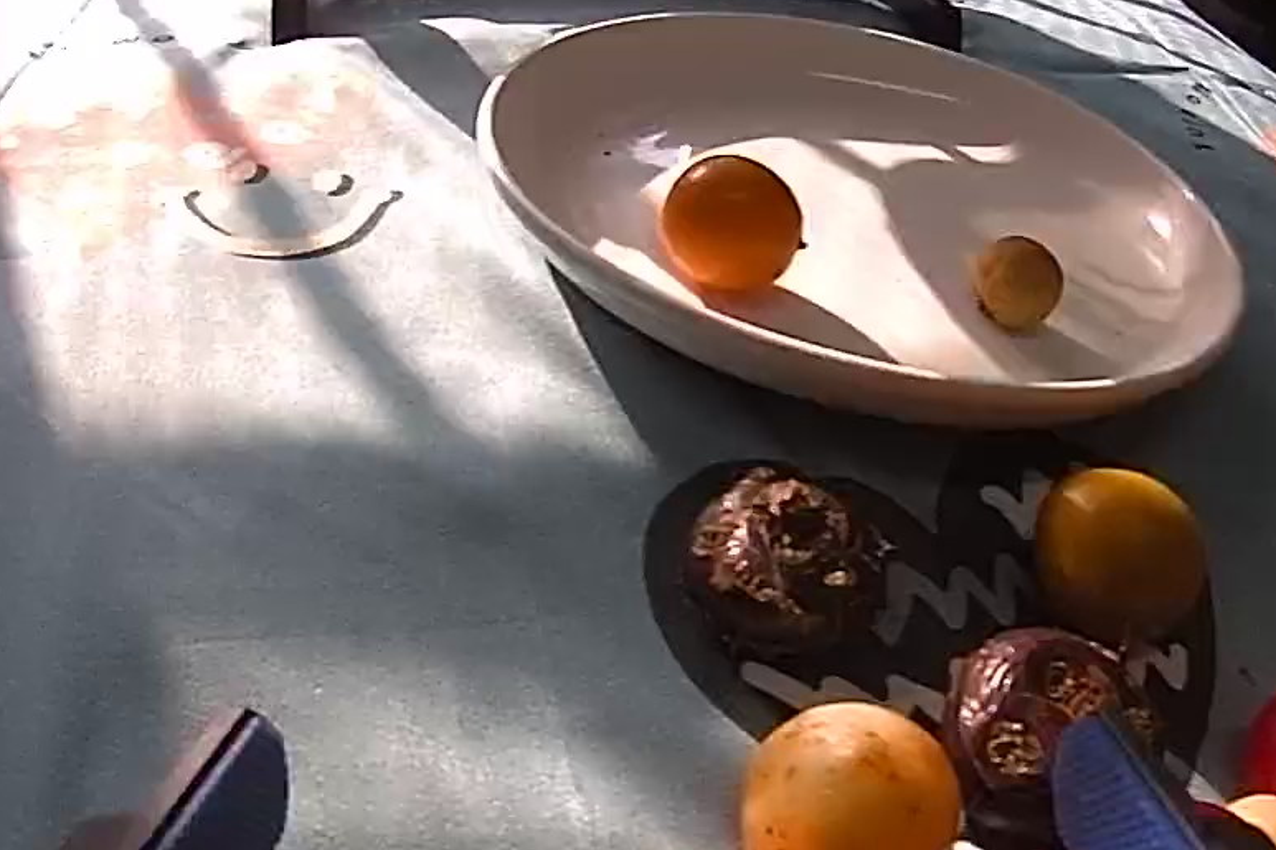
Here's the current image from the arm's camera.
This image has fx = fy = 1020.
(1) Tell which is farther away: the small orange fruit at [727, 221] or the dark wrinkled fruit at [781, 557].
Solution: small orange fruit
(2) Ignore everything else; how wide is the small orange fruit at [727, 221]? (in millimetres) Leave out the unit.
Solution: 39
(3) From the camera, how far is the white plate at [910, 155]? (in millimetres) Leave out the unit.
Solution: 386
